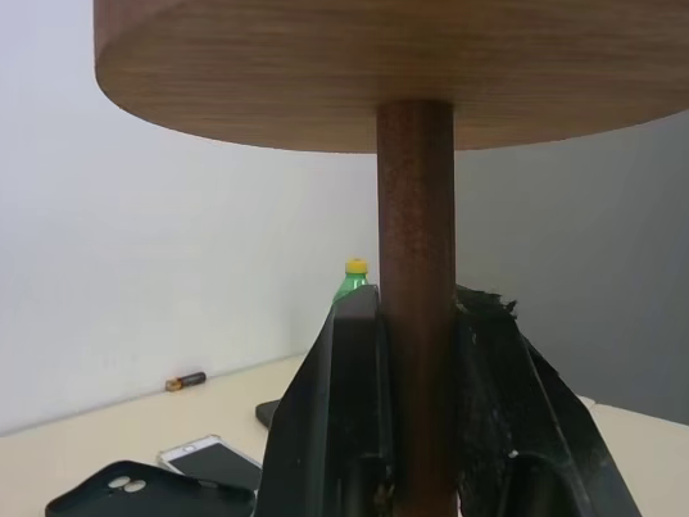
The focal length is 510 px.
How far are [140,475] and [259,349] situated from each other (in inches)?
12.35

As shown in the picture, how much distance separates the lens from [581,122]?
96mm

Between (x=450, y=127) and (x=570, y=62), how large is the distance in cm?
2.2

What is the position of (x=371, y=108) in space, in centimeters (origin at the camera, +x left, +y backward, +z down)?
(-0.5, -8.5, -2.5)

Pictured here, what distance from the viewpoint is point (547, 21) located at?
0.053m

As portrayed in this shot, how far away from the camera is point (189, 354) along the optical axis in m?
0.665

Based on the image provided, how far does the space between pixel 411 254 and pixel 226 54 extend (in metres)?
0.038

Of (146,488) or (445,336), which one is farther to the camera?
(146,488)

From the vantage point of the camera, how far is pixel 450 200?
0.263ft

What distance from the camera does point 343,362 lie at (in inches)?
2.75

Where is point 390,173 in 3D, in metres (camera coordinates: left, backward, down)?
(-0.007, -0.081, -0.014)

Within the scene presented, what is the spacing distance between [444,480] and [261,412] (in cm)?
50.0

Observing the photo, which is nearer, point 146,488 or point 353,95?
point 353,95

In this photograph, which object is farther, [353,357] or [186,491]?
[186,491]

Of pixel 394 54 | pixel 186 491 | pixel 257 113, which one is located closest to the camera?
pixel 394 54

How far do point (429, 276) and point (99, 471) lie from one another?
0.443 m

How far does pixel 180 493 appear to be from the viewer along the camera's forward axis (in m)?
0.404

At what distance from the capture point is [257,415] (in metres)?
0.557

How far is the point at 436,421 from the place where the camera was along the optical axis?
0.077m

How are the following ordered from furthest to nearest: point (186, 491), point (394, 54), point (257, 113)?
1. point (186, 491)
2. point (257, 113)
3. point (394, 54)

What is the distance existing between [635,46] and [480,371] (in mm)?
44

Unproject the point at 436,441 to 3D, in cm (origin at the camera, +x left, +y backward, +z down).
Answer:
(-1.4, -7.8, 2.8)

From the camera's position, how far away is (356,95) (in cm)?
7.8
